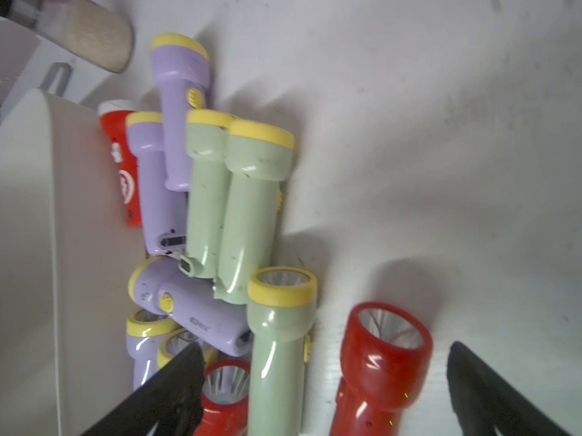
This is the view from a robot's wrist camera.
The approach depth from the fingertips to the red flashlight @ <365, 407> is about 0.7 centimetres.
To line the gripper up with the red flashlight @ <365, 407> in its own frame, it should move 1.9 centimetres to the right and 4.8 centimetres down.
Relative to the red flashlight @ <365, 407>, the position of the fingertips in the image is higher.
